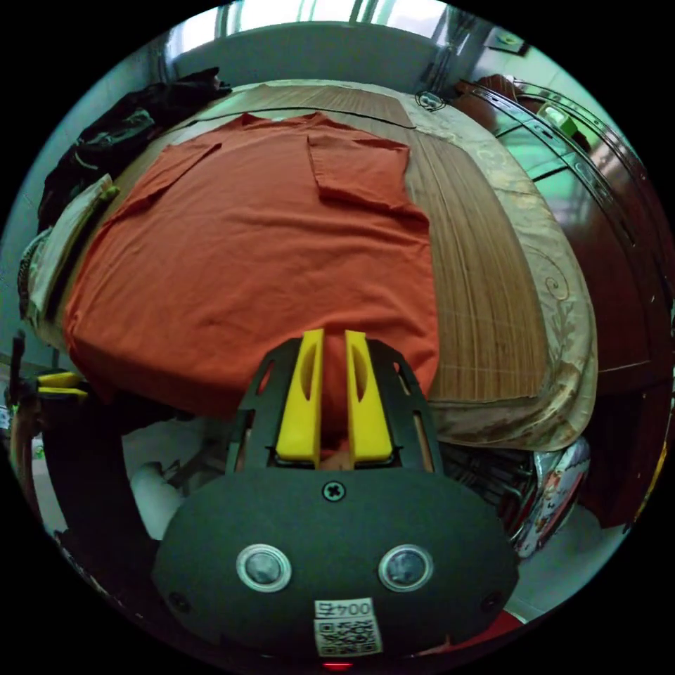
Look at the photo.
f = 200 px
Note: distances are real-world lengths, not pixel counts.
**Based on this photo, what's the distance between the spot at (x=452, y=249) and the spot at (x=442, y=209)?**
94 mm

**The spot at (x=374, y=415) vs the spot at (x=452, y=249), which is nearer the lens?**
the spot at (x=374, y=415)

**I want the one farther from the camera, the spot at (x=442, y=209) or the spot at (x=306, y=286).**
the spot at (x=442, y=209)

